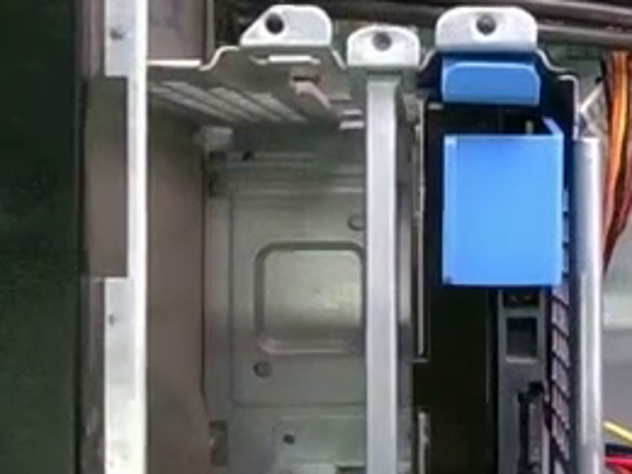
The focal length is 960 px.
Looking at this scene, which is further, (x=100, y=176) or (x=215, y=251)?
(x=215, y=251)

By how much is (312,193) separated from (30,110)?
0.569 feet

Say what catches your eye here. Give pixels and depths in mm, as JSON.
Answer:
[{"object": "disk", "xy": [494, 395], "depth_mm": 169}]

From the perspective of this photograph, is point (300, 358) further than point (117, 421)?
Yes

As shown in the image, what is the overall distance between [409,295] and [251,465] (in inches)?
6.70

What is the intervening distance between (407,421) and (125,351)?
49 mm

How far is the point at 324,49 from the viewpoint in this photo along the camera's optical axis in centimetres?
16.6

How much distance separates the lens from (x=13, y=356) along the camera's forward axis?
15.6 cm

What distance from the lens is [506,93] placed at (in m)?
0.159

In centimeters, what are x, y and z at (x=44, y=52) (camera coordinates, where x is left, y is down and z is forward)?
(4.0, -2.8, 15.4)

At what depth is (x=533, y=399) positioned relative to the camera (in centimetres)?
16.9

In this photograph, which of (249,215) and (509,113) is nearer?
(509,113)

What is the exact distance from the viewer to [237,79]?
19.8 centimetres

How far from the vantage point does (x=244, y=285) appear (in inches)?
12.81

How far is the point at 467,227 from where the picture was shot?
163 mm

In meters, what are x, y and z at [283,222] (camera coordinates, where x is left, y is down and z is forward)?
(0.010, -0.005, 0.324)

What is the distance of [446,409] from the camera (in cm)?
17.0
